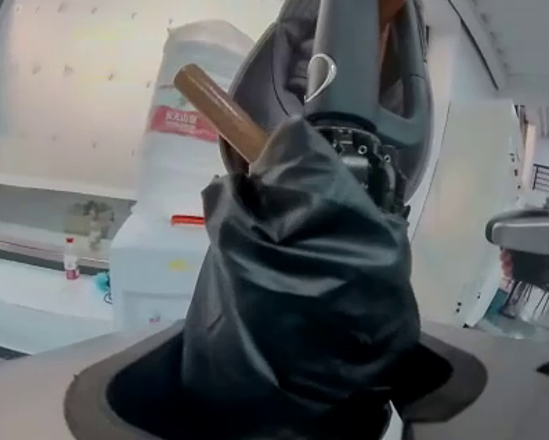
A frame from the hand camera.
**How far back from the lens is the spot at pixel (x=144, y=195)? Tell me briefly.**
40.5 cm from the camera.

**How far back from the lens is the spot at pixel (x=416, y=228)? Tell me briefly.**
116.9 cm from the camera.

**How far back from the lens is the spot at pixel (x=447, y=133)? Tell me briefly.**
102.0 cm from the camera.

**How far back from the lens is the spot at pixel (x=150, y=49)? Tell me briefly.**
69.3 cm from the camera.

